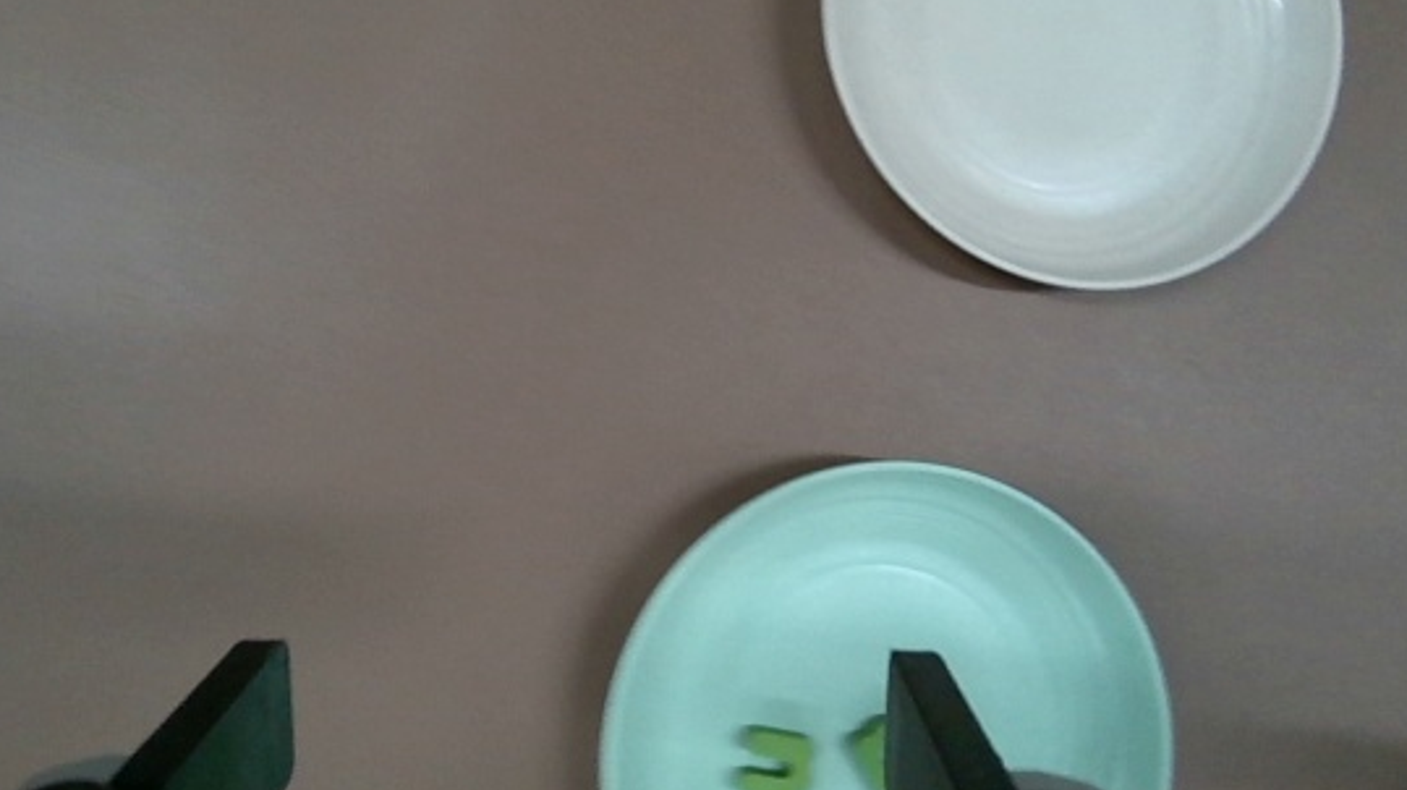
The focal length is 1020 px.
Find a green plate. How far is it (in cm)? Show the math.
Pixel: (754, 663)
Endpoints: (603, 769), (1138, 614)
Size in the image = √((1138 − 603)² + (769 − 614)²) = 557 px
Physical size ≈ 19.2 cm
Depth = focal length × physical size ÷ size in the image = 1020 × 19.2 ÷ 557 = 35.2 cm
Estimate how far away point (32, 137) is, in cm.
34.3
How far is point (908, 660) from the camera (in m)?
0.144
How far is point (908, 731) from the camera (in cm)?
13.5
